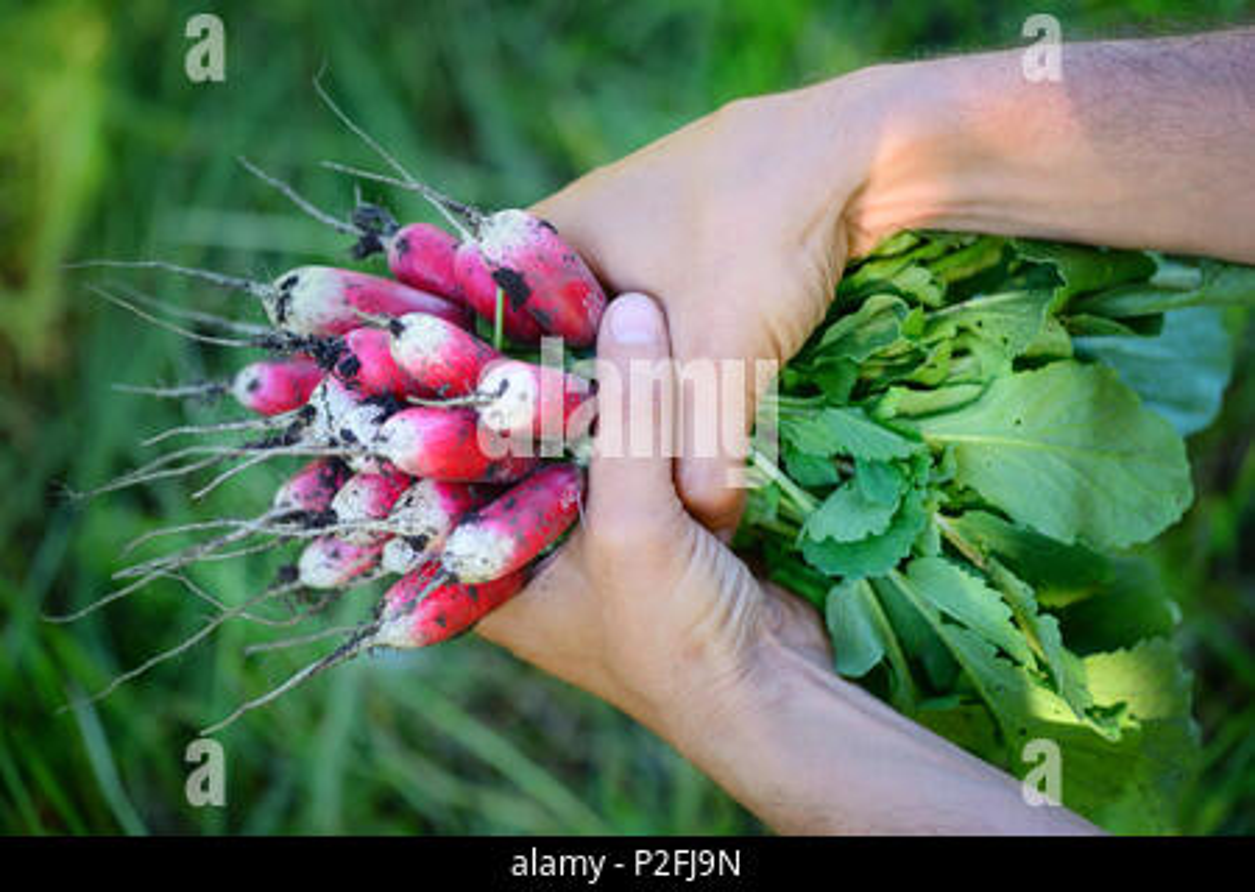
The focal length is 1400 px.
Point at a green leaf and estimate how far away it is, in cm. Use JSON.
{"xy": [1069, 455], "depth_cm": 47.1}
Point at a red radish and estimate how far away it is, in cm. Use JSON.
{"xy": [319, 296], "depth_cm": 45.9}
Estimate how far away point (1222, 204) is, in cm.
44.9
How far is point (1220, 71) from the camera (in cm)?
44.6
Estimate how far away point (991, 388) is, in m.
0.470
